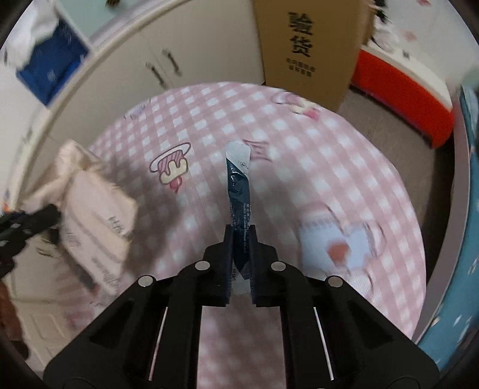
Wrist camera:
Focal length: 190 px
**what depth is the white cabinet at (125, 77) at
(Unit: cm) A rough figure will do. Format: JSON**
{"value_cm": 39}

